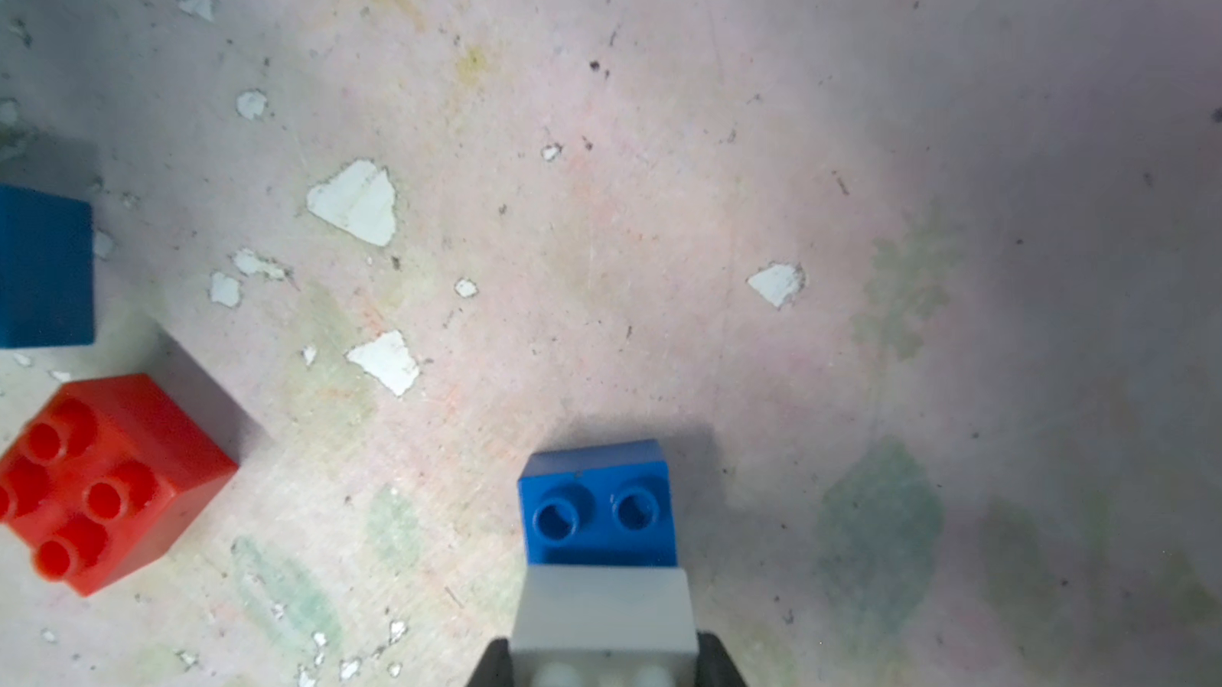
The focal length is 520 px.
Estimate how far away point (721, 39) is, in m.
0.120
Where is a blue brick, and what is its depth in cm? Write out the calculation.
Location: (595, 494)
Endpoints: (523, 518), (670, 502)
Size in the image = sqrt((670 - 523)^2 + (518 - 502)^2) = 148 px
Physical size ≈ 3.0 cm
Depth = focal length * physical size / size in the image = 520 * 3.0 / 148 = 10.5 cm
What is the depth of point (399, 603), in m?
0.131
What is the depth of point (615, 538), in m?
0.106
